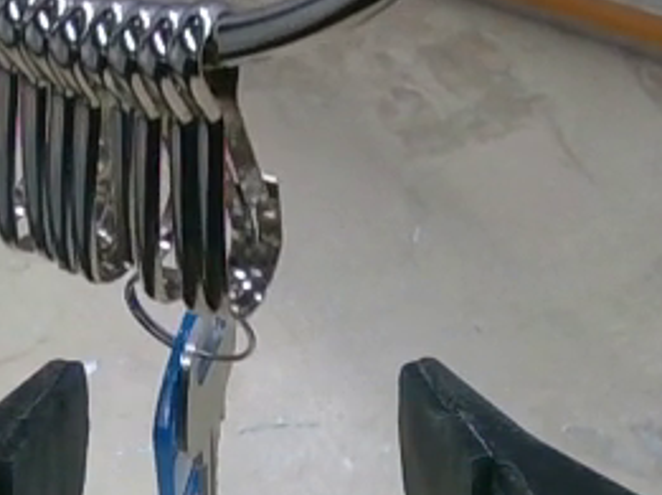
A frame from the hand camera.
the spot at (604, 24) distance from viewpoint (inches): 20
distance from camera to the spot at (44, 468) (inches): 4
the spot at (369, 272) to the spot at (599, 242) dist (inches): 4
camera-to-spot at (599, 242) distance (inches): 17
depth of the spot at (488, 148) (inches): 19
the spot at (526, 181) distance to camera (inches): 18
